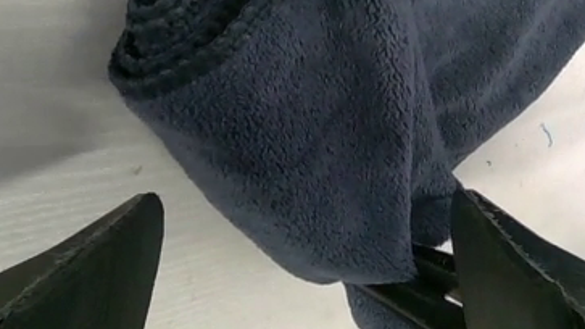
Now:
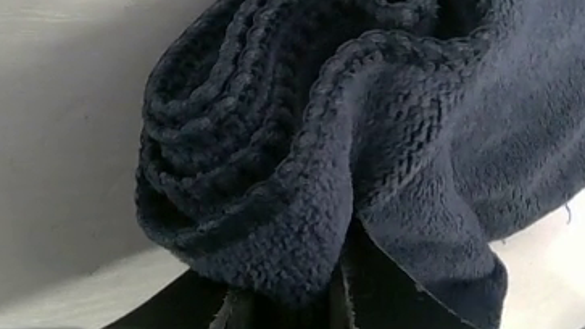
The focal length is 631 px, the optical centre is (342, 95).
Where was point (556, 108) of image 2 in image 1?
[499, 23]
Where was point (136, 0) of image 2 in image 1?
out of view
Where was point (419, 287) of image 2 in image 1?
on the gripper
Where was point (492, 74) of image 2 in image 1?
out of view
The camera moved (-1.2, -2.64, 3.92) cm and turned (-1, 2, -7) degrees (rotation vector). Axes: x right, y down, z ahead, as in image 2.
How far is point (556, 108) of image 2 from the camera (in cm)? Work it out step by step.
Match in image 1: (499, 23)
Lens distortion: small
Without the rotation = (499, 23) rotated by (1, -2, 7) degrees = (484, 31)
Parallax in y = 31 - 108 = -77 px
Pixels from centre = 31 - 95 = -64 px
Depth = (focal length × move down - pixels from centre × move ahead) / parallax = (631 × (-2.64) - (-64) × 3.92) / (-77) = (-1665.84 - (-250.88)) / (-77) = -1414.96 / (-77) = 18.4 cm
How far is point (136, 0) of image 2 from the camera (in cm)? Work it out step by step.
Match in image 1: out of view, so can't triangulate
Depth by eye ≈ 10.3 cm
